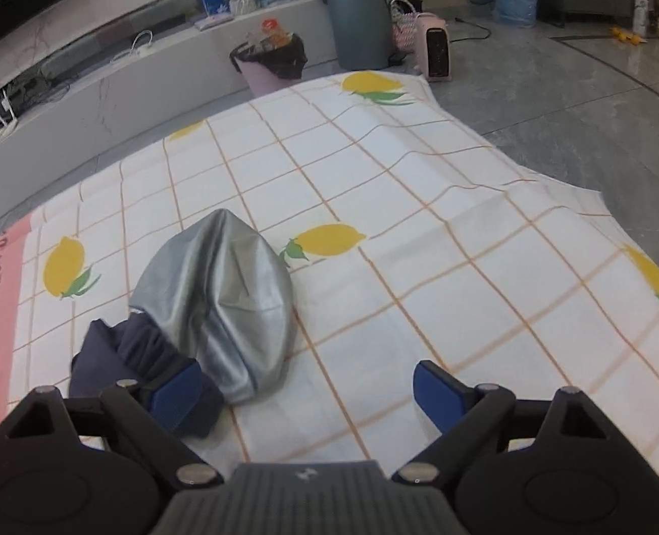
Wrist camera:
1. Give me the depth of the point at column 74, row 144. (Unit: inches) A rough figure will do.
47 inches
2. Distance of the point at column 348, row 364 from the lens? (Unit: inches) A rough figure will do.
7 inches
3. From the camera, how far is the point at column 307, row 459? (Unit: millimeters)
147 millimeters
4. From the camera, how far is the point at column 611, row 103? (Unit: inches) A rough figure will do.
41 inches
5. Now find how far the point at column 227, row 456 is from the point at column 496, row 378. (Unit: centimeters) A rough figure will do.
13 centimeters
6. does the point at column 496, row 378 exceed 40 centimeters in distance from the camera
No
